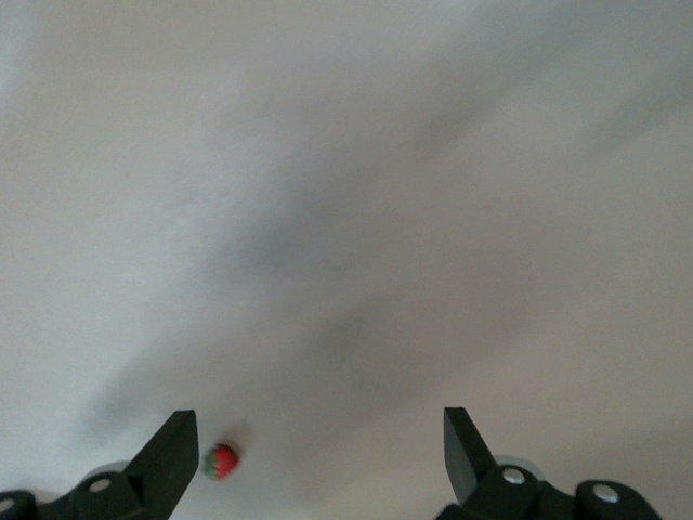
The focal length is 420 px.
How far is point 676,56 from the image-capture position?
0.221m

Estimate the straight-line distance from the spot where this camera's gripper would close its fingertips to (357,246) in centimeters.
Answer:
15.5

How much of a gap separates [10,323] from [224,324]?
0.210m

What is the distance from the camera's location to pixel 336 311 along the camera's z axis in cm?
33.1

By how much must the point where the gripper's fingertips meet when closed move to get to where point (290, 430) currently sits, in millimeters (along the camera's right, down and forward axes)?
(-47, 106, 247)

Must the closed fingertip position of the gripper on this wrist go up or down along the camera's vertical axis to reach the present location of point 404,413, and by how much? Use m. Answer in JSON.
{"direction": "down", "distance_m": 0.078}

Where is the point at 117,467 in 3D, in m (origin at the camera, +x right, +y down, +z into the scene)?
(-0.256, 0.227, 0.458)

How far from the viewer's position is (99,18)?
248 mm

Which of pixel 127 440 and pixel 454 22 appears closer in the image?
pixel 454 22

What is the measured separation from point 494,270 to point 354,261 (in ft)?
0.327

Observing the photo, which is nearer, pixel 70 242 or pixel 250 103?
pixel 250 103

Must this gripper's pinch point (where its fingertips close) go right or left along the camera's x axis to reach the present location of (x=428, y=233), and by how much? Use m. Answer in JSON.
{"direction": "right", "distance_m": 0.065}

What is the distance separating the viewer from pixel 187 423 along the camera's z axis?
13.9 centimetres

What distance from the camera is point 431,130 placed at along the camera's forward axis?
25.6 cm

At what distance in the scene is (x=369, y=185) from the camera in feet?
0.911

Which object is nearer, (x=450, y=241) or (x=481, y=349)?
(x=450, y=241)

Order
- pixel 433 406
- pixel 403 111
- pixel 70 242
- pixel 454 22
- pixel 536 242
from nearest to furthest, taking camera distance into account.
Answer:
pixel 454 22 → pixel 403 111 → pixel 536 242 → pixel 70 242 → pixel 433 406

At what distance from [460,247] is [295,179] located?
0.123m

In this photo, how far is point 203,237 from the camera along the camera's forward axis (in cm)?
31.1

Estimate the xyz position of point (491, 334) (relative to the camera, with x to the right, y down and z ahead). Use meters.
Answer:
(0.110, 0.056, 0.325)

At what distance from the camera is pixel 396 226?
0.290 metres

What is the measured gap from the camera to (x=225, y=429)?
42.3 cm

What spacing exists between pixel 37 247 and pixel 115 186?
99 mm

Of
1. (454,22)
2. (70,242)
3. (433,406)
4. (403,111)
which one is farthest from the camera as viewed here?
(433,406)

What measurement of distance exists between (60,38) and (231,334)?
0.235 metres

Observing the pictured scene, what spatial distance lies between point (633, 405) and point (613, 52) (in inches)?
10.87

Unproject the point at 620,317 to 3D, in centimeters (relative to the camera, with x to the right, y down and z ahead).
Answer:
(19.9, 4.1, 30.4)
